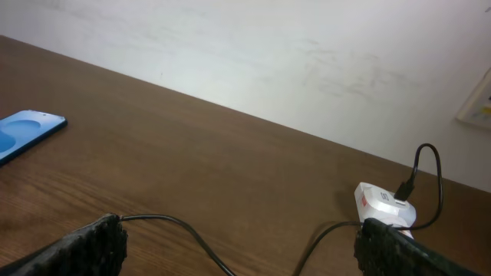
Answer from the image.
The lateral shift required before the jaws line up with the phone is 329 mm to the left.
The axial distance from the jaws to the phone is 280 mm.
